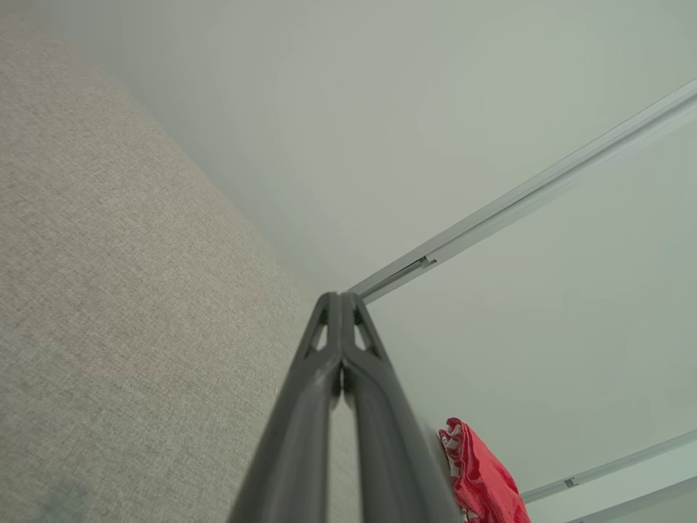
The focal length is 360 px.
| the surface at x=460, y=413 distance from viewpoint | 103.1 centimetres |
| sensor-to-surface at x=231, y=70 distance | 61.6 centimetres |
| the surface at x=40, y=121 z distance from camera | 23.7 centimetres |
| the surface at x=115, y=294 distance from viewpoint | 20.7 centimetres |
| lens-to-surface at x=456, y=224 distance | 76.0 centimetres |
| lens-to-surface at x=336, y=174 distance | 70.5 centimetres |
| the surface at x=17, y=155 z-depth | 20.6 centimetres |
